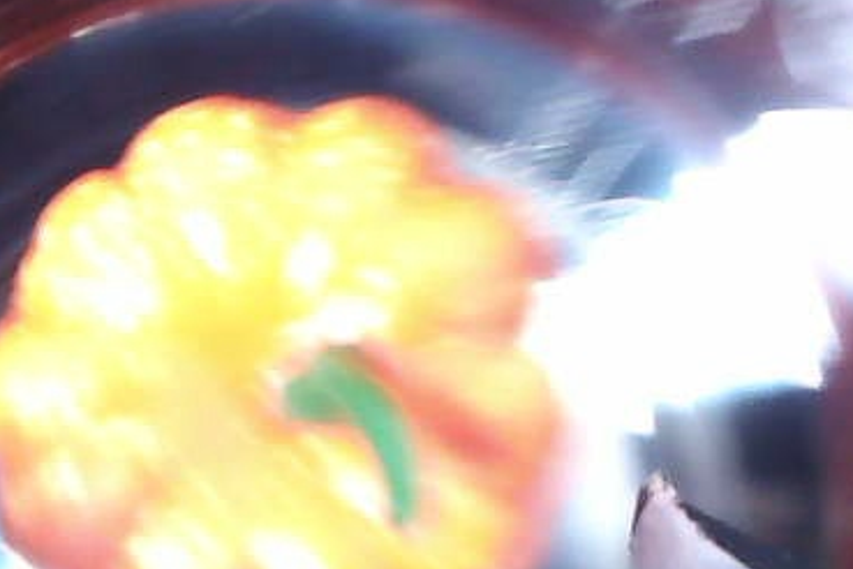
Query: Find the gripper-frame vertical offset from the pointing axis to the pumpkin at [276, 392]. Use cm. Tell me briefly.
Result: The pumpkin at [276, 392] is 1.7 centimetres up.
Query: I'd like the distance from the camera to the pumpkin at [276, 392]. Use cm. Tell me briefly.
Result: Close to 12.9 centimetres.
